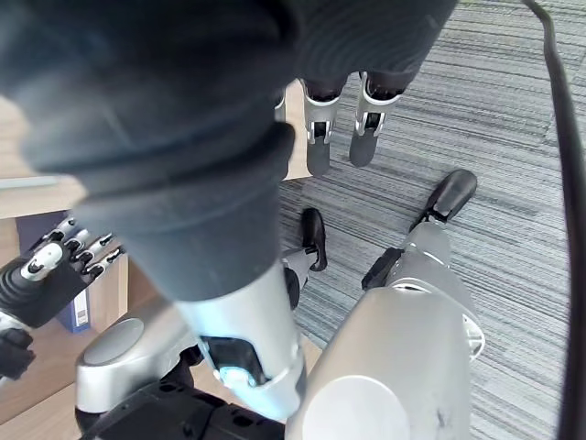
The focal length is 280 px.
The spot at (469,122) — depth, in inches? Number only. 23.2
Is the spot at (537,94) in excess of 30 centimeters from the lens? Yep
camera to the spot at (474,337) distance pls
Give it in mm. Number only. 290
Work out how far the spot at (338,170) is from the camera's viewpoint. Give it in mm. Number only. 763
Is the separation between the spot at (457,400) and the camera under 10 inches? Yep
